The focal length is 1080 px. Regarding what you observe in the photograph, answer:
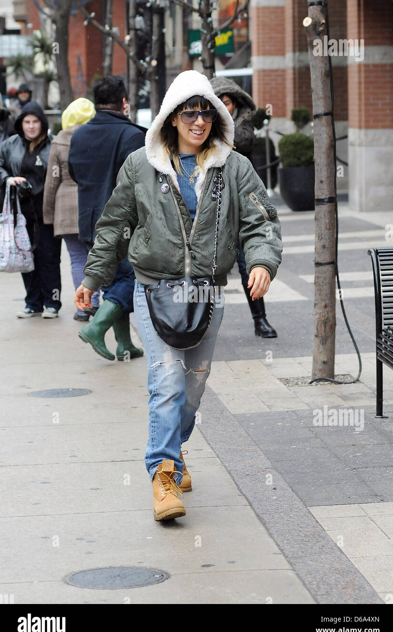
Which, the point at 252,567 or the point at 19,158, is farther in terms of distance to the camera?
the point at 19,158

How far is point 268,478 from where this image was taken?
537cm

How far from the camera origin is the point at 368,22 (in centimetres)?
1855

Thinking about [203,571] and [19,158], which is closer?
[203,571]

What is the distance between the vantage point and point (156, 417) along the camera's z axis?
15.8ft

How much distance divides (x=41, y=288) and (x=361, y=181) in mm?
9714

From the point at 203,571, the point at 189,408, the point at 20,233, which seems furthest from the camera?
the point at 20,233

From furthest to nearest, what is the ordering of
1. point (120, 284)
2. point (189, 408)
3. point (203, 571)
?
point (120, 284) > point (189, 408) > point (203, 571)

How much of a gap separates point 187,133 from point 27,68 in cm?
5513

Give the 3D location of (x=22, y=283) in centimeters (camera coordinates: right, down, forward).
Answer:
(-206, -39, 1268)

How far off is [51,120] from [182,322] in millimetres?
40316

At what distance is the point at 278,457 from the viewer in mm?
5725

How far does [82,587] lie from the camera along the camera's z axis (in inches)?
160

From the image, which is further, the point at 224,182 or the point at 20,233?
the point at 20,233

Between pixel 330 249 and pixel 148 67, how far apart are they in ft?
41.3

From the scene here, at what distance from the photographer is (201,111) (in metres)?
4.77

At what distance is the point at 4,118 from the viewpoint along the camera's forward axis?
13.0 meters

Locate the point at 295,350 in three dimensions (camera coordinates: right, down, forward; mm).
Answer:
(782, 273, 8483)

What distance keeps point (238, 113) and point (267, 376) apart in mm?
2637

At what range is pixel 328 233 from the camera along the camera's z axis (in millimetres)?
7233

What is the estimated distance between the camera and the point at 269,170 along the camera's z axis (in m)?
22.8

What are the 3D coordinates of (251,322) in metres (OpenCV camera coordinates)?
(0.50, 0.06, 9.78)

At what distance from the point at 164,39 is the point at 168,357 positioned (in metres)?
17.1
